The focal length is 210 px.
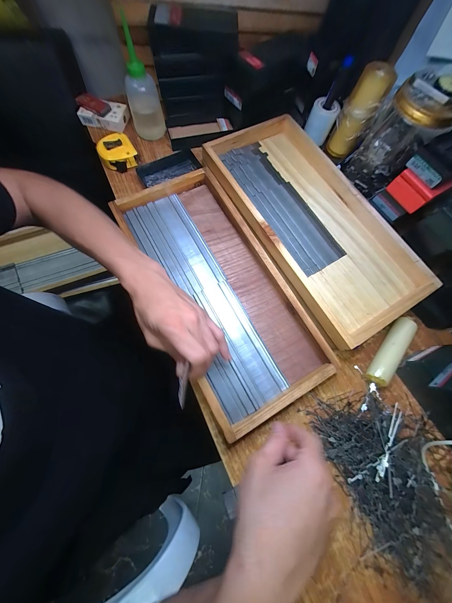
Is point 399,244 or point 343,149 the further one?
point 343,149

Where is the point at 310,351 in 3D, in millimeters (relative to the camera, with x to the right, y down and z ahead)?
(141, 83, 349)

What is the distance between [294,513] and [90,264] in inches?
30.77

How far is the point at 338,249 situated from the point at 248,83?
0.353 m

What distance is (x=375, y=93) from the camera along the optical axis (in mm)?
350

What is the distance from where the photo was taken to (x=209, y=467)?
0.921 metres

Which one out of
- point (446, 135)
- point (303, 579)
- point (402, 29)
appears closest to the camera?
point (303, 579)

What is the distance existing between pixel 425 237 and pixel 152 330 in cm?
43.1

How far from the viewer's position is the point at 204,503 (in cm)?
86.2

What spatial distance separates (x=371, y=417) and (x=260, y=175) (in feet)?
1.516

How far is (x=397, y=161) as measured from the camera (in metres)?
0.359

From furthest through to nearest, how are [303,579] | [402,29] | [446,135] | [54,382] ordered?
[402,29]
[446,135]
[54,382]
[303,579]

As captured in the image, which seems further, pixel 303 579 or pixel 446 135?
pixel 446 135

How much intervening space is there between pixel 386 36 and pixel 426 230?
0.349 metres

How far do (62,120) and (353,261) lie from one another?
2.245 feet

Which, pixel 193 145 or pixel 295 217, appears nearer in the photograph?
pixel 295 217

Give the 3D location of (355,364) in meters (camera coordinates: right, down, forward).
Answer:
(0.218, 0.105, 0.353)

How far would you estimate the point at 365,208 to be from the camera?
377 mm

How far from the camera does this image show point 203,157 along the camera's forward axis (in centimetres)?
41.9

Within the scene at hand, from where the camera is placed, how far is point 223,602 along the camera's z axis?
0.481ft

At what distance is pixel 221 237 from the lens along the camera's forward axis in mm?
404

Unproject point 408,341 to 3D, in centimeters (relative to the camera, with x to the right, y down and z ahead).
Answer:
(29.5, 6.5, 34.1)

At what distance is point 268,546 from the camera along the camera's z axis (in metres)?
0.153
